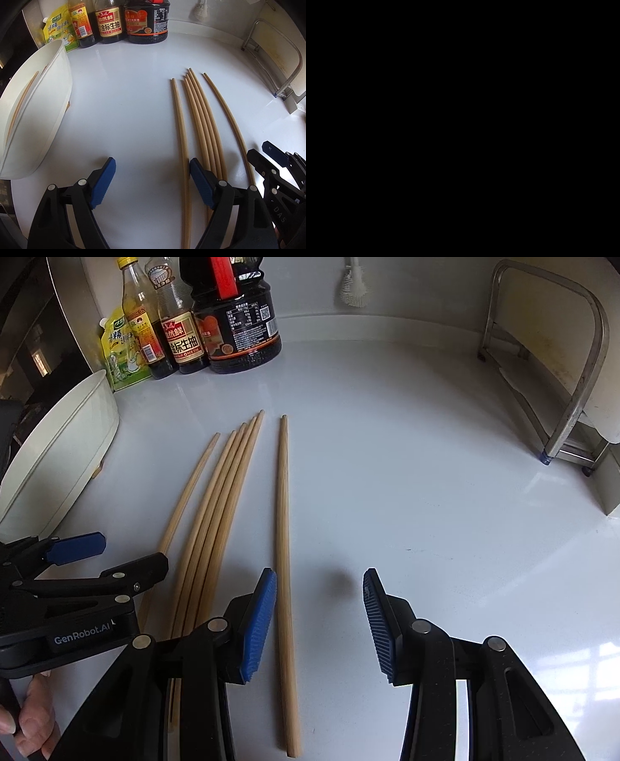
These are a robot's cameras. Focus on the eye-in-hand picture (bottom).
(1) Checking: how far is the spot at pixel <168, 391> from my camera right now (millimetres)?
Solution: It's 303 mm away.
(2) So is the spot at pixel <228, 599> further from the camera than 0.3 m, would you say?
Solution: no
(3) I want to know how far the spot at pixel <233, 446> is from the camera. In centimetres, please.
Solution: The spot at pixel <233, 446> sits about 19.8 cm away.
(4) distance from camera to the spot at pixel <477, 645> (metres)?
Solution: Approximately 0.067 m.
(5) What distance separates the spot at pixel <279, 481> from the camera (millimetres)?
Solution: Looks like 174 mm.
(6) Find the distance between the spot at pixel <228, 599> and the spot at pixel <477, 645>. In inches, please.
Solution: About 4.9 in, straight-line.
